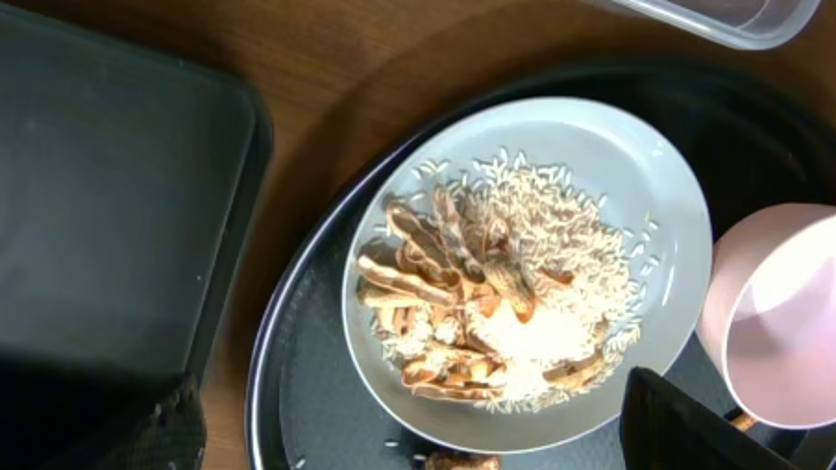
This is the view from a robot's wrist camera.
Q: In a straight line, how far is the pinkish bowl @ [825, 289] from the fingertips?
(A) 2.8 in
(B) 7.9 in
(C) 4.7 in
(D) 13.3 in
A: D
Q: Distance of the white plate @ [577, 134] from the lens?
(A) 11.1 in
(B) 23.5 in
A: A
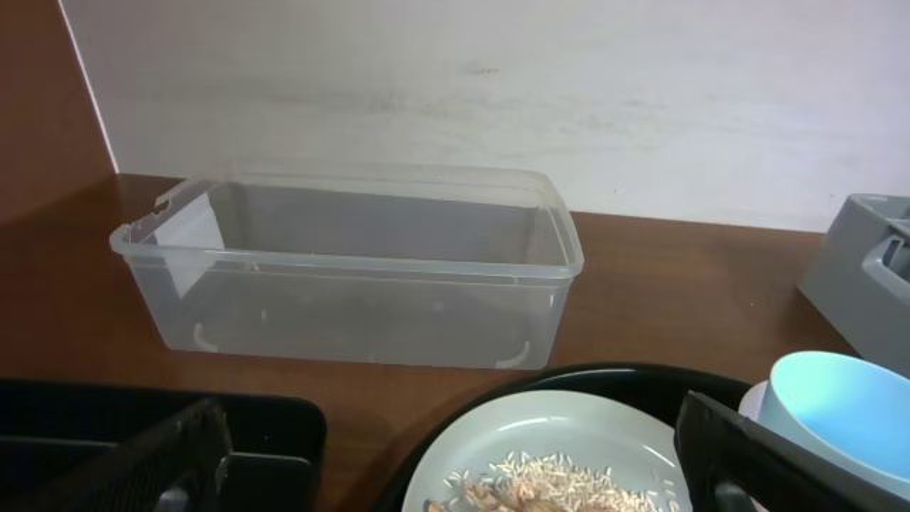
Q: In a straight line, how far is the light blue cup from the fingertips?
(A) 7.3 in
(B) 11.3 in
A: B
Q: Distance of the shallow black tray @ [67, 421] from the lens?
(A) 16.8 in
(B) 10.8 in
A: B
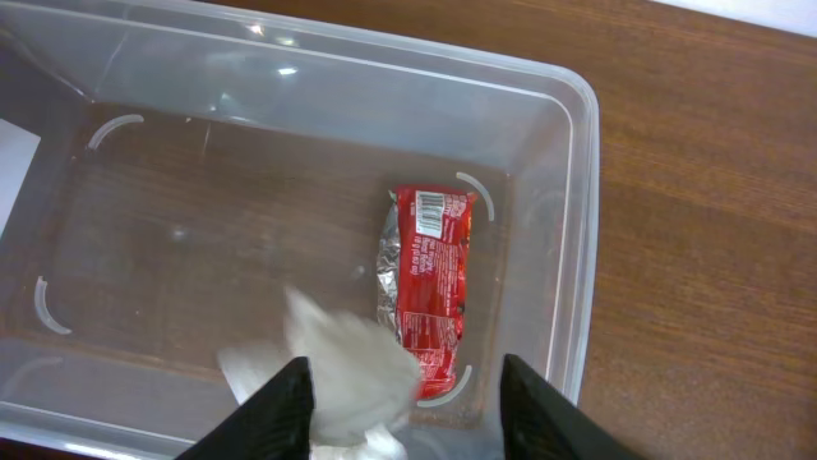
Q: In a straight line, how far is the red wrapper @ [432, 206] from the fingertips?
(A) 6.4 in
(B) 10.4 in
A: A
